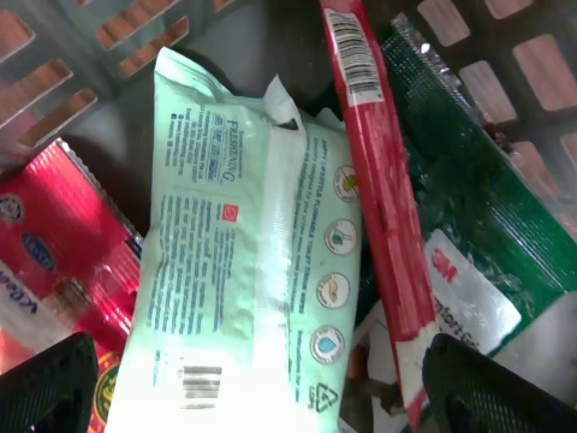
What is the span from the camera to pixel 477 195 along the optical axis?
6.73 inches

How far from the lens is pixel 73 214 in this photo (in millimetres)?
121

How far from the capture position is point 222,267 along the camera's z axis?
0.118 m

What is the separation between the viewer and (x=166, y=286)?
110 mm

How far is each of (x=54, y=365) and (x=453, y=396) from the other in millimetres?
83

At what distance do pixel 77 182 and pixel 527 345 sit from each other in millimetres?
206

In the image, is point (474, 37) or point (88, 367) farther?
point (474, 37)

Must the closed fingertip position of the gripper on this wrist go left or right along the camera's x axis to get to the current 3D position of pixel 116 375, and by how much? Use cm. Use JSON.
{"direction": "left", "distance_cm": 4.5}

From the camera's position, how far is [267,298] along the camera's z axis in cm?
12.6

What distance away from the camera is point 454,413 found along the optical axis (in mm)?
86

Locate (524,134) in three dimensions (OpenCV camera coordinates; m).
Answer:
(0.087, -0.031, 0.151)

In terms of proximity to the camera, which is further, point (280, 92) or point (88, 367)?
point (280, 92)

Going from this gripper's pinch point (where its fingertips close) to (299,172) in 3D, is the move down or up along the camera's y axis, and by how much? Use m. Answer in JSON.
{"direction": "up", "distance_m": 0.049}

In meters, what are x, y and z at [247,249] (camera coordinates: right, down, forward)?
(-0.013, 0.010, 0.123)

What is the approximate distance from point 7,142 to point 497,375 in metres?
0.128

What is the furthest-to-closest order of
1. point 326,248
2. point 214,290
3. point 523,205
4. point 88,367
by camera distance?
1. point 523,205
2. point 326,248
3. point 214,290
4. point 88,367

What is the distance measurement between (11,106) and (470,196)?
0.547 ft

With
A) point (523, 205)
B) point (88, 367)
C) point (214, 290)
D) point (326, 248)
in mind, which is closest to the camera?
point (88, 367)

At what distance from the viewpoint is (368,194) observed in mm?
137

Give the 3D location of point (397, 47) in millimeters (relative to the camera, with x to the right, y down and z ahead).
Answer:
(42, -66, 154)

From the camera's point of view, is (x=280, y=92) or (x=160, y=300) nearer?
(x=160, y=300)

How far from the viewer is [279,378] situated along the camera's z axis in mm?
125

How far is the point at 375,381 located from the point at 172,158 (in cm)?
11.8

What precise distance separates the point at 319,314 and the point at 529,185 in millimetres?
102

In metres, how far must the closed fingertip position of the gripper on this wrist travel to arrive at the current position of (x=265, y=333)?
0.029

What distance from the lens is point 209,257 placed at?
116 mm

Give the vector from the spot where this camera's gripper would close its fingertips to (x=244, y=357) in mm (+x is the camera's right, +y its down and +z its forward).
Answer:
(-5, 10, 24)
